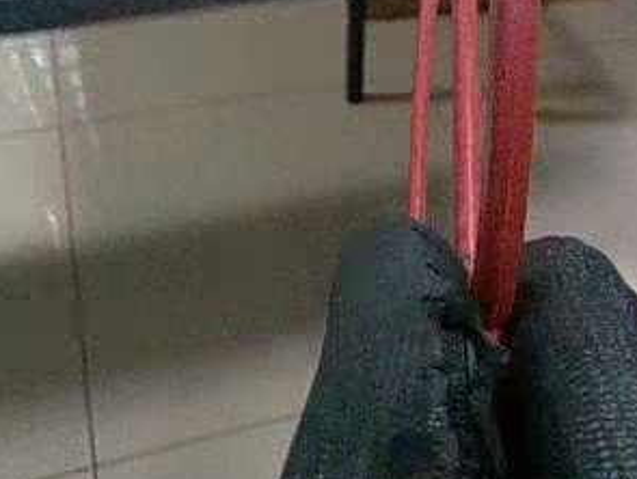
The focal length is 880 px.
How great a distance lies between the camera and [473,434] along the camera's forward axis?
0.063 metres

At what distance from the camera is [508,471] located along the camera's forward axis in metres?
0.064

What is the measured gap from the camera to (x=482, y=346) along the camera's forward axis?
0.231ft

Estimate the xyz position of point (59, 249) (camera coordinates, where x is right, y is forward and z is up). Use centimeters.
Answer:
(-32.4, 113.4, -1.2)

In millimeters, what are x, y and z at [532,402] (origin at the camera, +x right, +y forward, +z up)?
(17, 67, -13)

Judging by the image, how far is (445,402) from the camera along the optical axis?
0.208 ft

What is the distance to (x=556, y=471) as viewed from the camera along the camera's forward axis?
61 mm

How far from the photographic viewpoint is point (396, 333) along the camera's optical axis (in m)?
0.070

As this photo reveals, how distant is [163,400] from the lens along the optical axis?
0.985 meters

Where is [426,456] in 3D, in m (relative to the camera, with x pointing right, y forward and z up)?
(0.007, 0.059, -0.015)

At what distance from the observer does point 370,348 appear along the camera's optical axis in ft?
0.228

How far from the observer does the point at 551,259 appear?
8.1 cm

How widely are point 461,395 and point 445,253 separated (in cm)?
2.0
